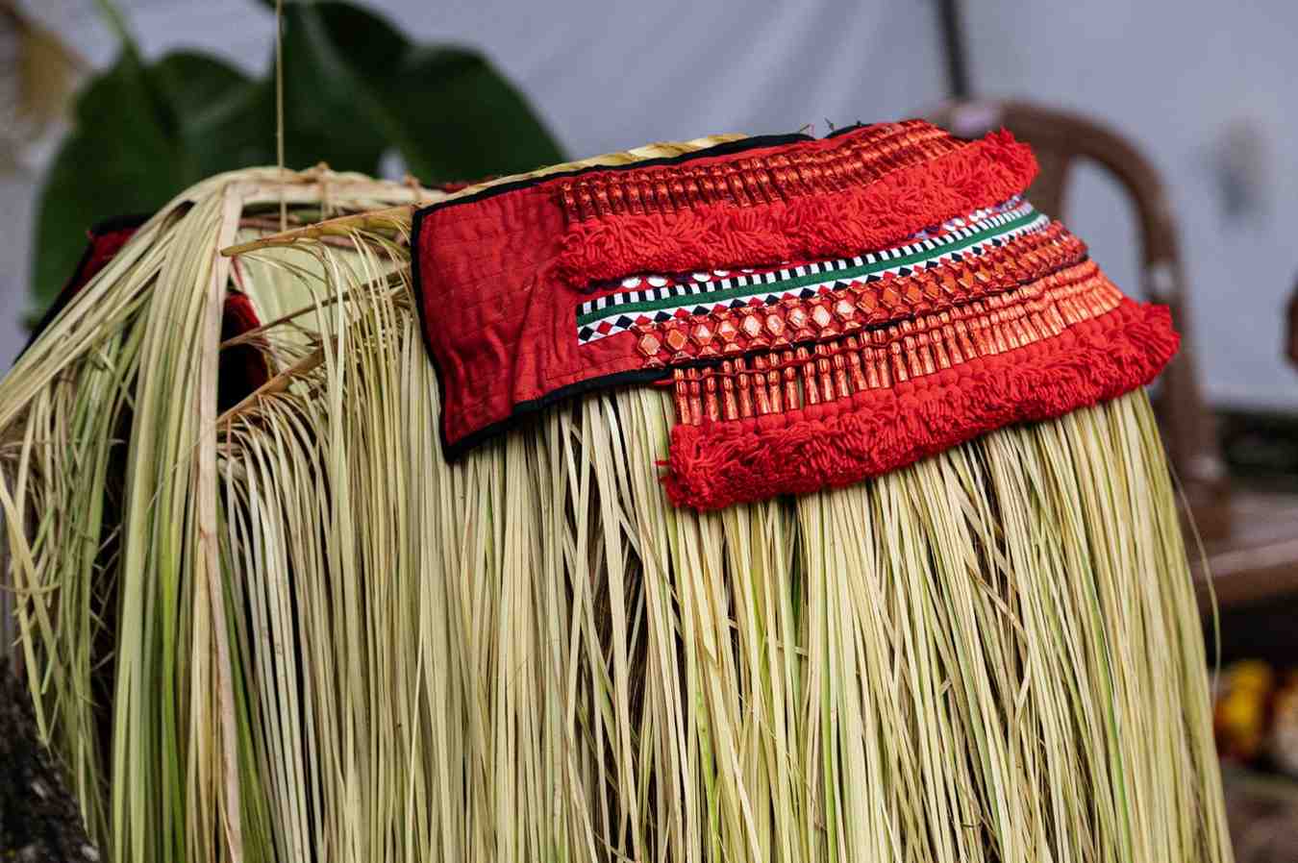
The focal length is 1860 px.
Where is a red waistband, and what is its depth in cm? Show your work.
Pixel: (663, 225)
Edges: (425, 329), (1011, 136)
Size in the image = √((1011 − 425)² + (329 − 136)²) = 617 px
Actual size ≈ 36.3 cm
Distance = focal length × actual size ÷ size in the image = 1860 × 36.3 ÷ 617 = 109.4 cm
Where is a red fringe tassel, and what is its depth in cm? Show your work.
Pixel: (916, 411)
Edges: (667, 485), (1178, 337)
Size in the image = √((1178 − 667)² + (485 − 337)²) = 532 px
Actual size ≈ 30.7 cm
Distance = focal length × actual size ÷ size in the image = 1860 × 30.7 ÷ 532 = 107.3 cm
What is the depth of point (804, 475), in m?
1.054
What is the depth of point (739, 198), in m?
1.110
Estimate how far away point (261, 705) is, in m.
1.176
